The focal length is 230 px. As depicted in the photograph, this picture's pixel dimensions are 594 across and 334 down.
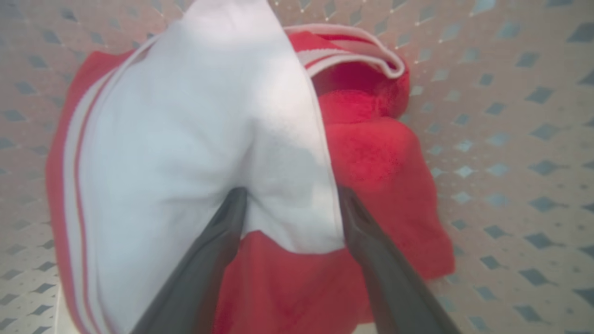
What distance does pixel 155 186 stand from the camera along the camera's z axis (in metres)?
0.09

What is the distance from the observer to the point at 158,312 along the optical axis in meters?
0.05

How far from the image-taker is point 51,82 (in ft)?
0.35
